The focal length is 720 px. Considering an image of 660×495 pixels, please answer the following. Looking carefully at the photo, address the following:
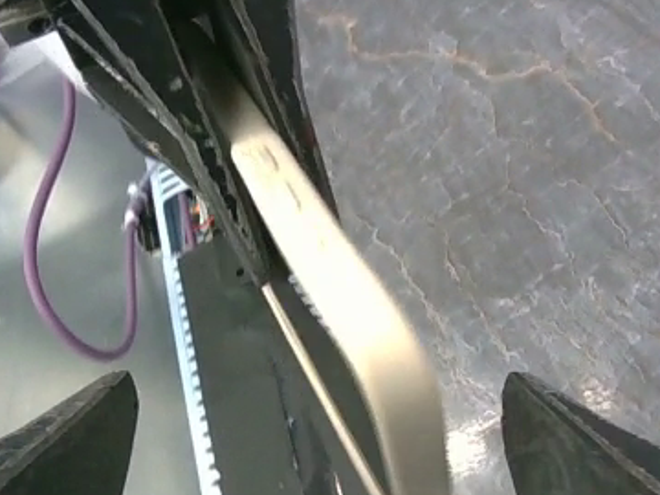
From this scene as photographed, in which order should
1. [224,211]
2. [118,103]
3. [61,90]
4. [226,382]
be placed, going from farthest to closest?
[61,90] → [226,382] → [118,103] → [224,211]

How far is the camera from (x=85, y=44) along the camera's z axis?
17.5cm

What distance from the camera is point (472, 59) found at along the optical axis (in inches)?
19.81

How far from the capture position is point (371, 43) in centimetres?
54.9

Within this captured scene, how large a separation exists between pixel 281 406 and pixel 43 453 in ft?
1.145

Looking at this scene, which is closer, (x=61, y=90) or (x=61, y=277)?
(x=61, y=277)

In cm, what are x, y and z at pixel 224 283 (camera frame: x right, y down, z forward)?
(-7.3, 2.5, 49.9)

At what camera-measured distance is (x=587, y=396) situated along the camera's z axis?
37.3cm

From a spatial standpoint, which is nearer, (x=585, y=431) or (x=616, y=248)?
(x=585, y=431)

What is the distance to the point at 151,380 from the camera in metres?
0.494

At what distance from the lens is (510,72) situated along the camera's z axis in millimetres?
485

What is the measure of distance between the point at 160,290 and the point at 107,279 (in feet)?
0.182

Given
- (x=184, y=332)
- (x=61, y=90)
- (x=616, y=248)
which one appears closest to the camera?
(x=616, y=248)

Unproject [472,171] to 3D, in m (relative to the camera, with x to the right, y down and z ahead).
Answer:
(0.091, -0.048, 0.463)

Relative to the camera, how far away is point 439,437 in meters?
0.116

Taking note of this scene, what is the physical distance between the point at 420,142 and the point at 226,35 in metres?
0.337

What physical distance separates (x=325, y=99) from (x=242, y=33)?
0.397 metres

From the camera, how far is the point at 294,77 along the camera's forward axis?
157 mm

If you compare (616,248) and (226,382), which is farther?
(226,382)

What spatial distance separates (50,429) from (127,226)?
46.3cm

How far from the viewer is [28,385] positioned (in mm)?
538

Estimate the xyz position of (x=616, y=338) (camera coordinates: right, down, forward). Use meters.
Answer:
(0.154, 0.049, 0.381)

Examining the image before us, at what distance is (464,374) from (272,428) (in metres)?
0.123
